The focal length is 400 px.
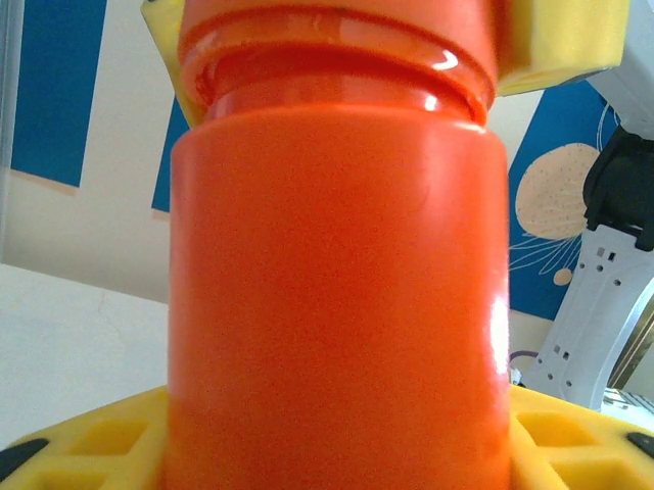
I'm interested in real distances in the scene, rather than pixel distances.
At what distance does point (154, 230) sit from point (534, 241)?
0.64 meters

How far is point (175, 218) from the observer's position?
59 millimetres

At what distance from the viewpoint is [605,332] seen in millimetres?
366

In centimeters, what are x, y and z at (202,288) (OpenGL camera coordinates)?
(-1.7, -0.6, -5.3)

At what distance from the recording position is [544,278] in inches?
27.95

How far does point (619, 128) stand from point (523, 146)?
0.972 feet

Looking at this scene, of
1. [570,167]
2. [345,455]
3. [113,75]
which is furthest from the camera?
[570,167]

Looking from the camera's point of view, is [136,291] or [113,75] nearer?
[113,75]

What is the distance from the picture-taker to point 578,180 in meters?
0.66

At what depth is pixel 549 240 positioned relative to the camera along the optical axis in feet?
2.25

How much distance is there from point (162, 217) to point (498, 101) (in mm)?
552

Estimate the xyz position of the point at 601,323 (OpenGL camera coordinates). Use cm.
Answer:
(25.1, -7.2, -36.5)

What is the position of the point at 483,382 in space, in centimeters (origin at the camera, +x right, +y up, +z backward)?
(2.1, -1.9, -5.4)

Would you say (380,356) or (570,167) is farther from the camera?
(570,167)

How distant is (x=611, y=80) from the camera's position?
27.2 centimetres

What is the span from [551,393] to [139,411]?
44.3 centimetres

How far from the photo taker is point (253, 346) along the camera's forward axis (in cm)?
5.0

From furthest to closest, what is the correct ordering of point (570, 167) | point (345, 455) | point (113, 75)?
point (570, 167) → point (113, 75) → point (345, 455)

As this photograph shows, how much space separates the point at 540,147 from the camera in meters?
0.64

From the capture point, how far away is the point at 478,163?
0.05 m

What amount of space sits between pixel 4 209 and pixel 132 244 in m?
0.19

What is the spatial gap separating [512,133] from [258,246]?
2.206 ft

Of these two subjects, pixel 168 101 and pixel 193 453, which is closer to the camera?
pixel 193 453
